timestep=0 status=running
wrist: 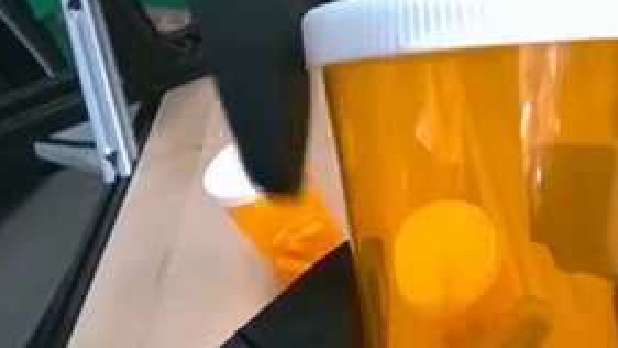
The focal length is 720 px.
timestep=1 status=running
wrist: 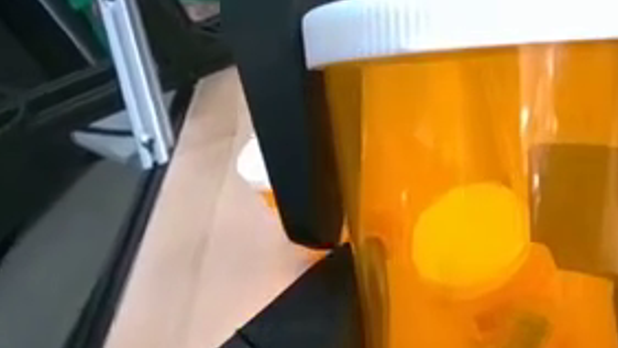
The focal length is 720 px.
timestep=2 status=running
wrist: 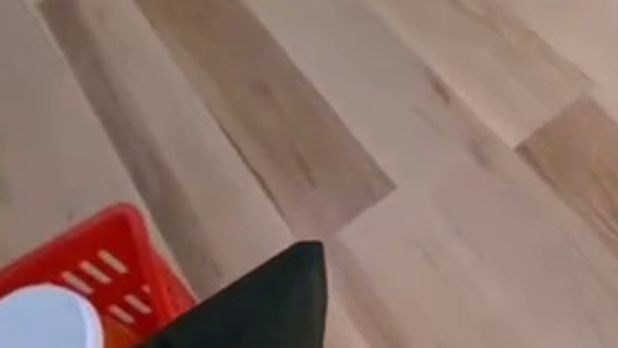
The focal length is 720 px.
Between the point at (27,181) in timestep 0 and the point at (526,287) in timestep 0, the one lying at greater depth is the point at (27,181) in timestep 0.
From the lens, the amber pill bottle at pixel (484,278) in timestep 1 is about 3in away.
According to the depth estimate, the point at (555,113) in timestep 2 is 11in from the camera.
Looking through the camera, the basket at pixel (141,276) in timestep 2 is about 10in away.
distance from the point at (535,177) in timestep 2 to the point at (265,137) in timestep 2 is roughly 5in
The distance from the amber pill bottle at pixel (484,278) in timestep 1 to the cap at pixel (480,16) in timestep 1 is 1in.
